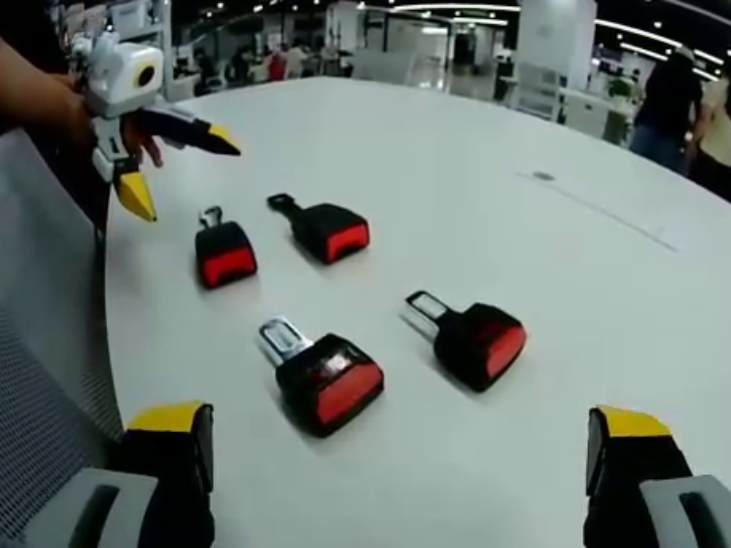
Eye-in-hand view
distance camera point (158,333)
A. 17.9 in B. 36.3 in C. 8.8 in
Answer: C
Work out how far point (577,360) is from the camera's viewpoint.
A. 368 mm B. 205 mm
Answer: B
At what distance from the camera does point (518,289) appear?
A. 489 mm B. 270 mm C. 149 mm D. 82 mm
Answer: B
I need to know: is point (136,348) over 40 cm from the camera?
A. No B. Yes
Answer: A
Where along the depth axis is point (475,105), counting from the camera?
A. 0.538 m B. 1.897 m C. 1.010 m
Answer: C
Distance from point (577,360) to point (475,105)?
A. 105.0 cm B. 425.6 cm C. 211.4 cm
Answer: A
